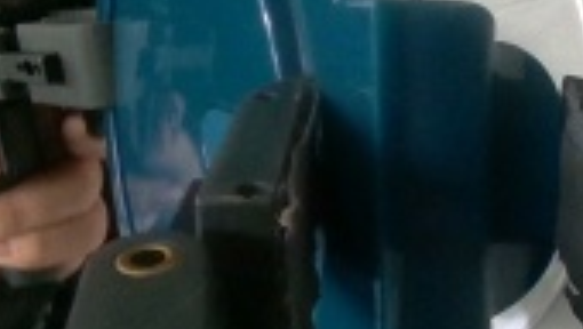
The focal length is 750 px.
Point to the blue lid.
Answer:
[204,39]

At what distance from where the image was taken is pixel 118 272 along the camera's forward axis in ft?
0.22

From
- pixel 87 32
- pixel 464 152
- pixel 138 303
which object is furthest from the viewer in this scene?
pixel 87 32

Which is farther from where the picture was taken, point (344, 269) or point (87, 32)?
point (87, 32)

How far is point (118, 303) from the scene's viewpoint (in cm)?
6.3

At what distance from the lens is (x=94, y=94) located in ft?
0.69

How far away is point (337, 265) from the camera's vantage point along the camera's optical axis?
0.324 ft

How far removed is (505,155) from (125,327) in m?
0.07

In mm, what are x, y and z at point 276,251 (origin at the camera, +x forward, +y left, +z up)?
(69, 1, -8)

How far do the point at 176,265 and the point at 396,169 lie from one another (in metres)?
0.03

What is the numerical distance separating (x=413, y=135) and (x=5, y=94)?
17.8 cm

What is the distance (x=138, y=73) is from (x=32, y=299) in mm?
185

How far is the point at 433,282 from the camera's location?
9.3 centimetres

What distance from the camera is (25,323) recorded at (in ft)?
1.19

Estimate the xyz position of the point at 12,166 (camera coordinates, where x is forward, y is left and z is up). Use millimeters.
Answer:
(274, 98, 0)

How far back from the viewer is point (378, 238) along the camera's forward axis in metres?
0.09

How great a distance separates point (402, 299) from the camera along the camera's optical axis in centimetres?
9.3
